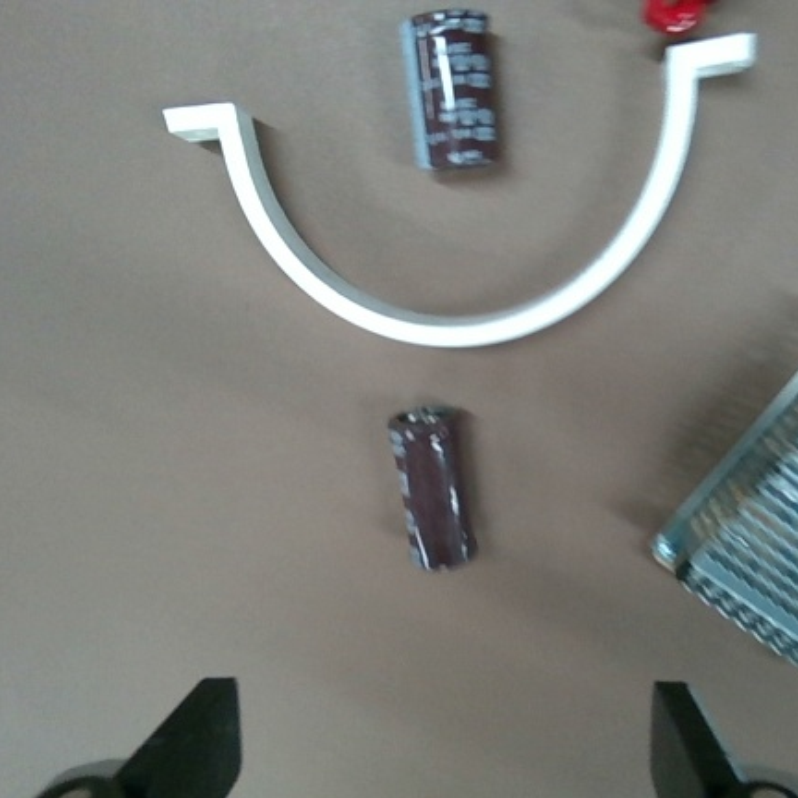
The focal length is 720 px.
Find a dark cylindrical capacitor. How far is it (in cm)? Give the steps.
Position in the image: (444, 45)
Opposite edges: (411, 94), (492, 84)
Apparent size = sqrt((492 - 411)**2 + (94 - 84)**2) = 82 px
Physical size ~ 2.7 cm
Depth = focal length * physical size / apparent size = 720 * 2.7 / 82 = 23.7 cm
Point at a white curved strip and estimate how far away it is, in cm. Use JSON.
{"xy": [691, 63], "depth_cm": 22.7}
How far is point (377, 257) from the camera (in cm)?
27.8
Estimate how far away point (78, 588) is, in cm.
33.7
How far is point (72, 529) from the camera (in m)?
0.327
